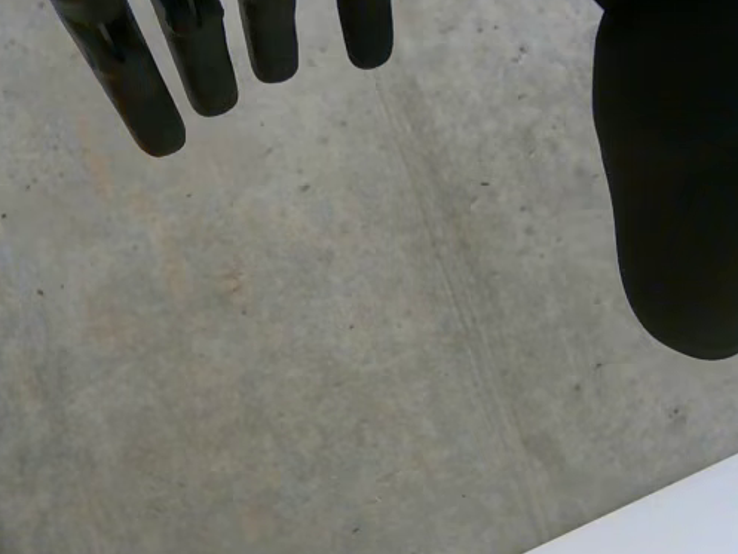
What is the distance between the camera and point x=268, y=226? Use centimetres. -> It's 67.3 centimetres away.
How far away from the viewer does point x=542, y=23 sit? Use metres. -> Maybe 0.739 metres.
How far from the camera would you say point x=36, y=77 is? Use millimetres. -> Point x=36, y=77 sits about 650 millimetres away.
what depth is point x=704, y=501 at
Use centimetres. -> I'd estimate 64.9 centimetres.
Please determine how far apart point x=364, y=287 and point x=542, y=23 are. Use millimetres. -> About 414 millimetres apart.
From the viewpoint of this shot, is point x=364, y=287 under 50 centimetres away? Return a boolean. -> false
